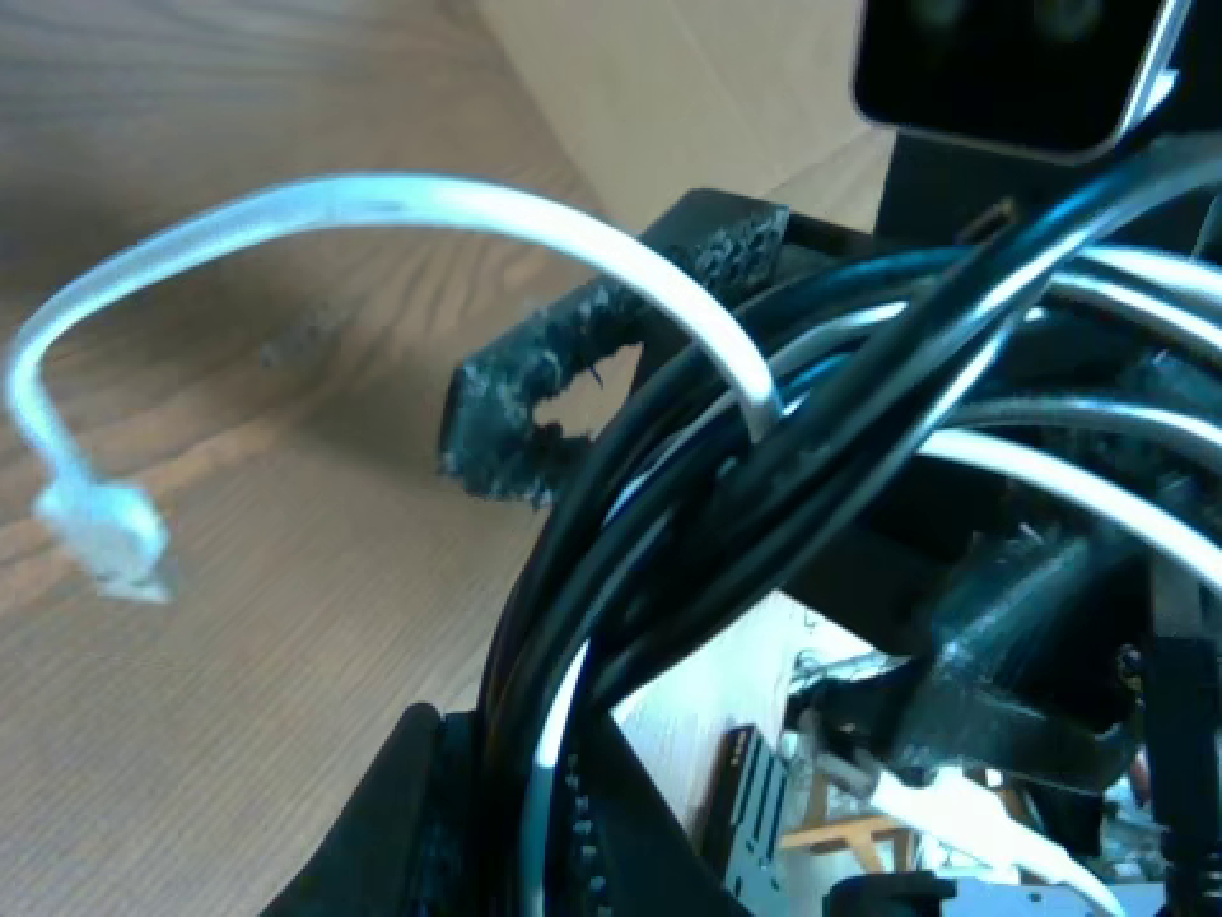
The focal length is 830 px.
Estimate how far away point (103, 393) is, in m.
0.366
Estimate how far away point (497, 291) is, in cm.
65.9
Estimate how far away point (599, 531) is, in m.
0.082
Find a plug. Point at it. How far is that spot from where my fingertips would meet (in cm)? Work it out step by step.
Where the fingertips would meet: at (501, 752), depth ≈ 9.5 cm
Plug: at (100, 513), depth ≈ 33.3 cm
Forward = object depth - fingertip depth = 33.3 - 9.5 = 23.8 cm
Right of the fingertips ≈ -16.5 cm
Down from the fingertips ≈ -1.2 cm
Distance = sqrt(forward^2 + right^2 + down^2) = sqrt(23.8^2 + (-16.5)^2 + (-1.2)^2) = 29.0 cm
